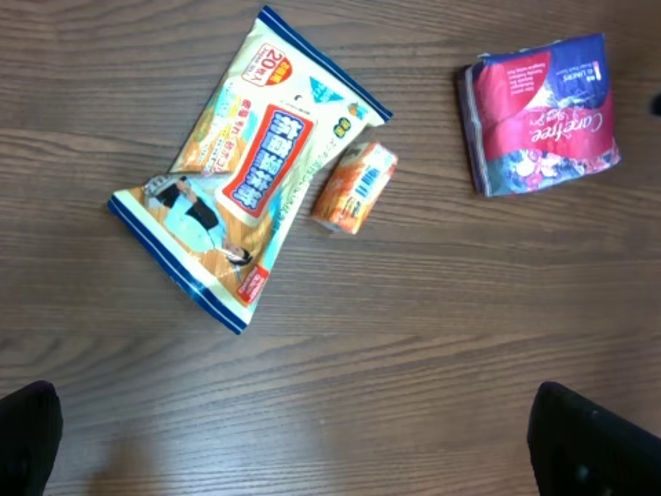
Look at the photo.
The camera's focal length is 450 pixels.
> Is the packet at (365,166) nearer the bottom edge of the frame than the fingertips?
no
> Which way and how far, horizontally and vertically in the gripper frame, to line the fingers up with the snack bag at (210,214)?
left 0.057 m, down 0.052 m
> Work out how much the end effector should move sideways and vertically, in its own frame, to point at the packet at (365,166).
right 0.063 m, down 0.026 m
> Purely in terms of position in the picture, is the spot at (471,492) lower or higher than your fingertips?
lower
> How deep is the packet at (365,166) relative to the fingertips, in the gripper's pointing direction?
0.281 m
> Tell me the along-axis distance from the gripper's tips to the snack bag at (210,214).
0.242 m
